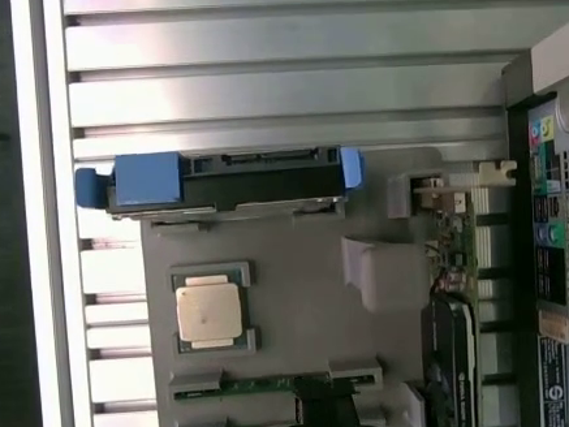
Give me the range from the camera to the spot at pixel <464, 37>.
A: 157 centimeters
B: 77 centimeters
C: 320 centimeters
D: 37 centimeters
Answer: D
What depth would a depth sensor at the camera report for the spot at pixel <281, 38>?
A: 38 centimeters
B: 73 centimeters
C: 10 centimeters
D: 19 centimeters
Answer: A
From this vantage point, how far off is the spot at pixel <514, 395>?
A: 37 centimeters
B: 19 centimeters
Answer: A
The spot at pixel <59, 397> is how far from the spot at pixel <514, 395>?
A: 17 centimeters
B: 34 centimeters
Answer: B
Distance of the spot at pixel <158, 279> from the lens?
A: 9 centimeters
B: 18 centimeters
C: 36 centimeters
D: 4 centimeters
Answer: C
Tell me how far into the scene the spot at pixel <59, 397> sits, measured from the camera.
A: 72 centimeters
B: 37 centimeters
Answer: B
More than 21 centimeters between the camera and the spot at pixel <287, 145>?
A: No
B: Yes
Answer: B
